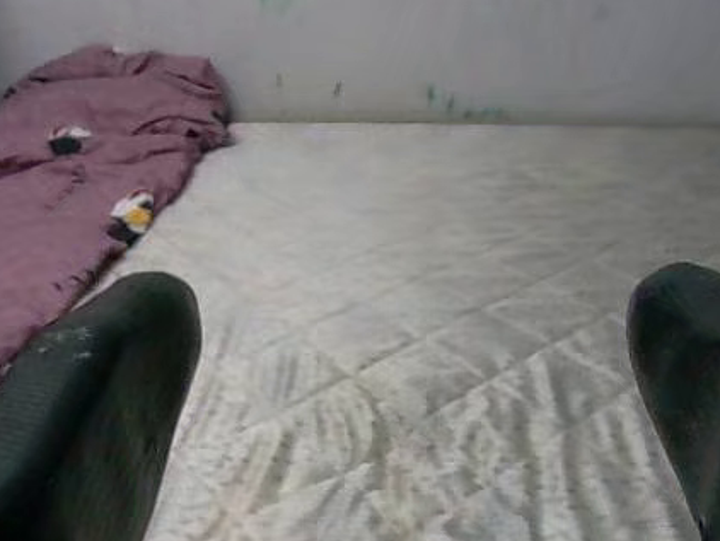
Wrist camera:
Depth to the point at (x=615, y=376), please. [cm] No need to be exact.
68 cm
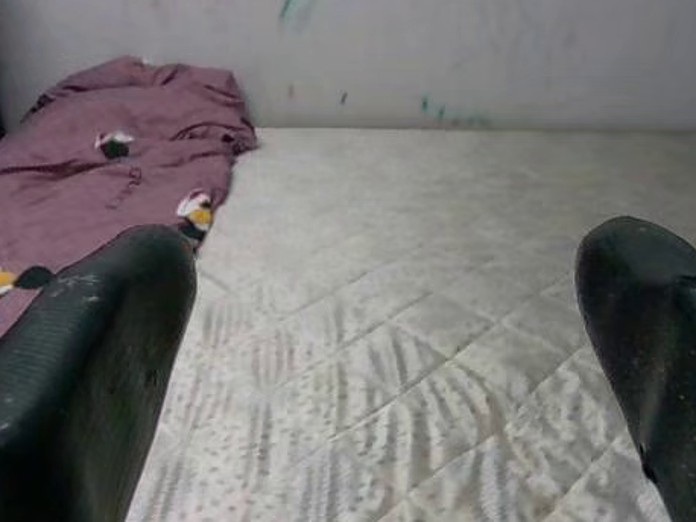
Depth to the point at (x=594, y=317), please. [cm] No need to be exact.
10 cm
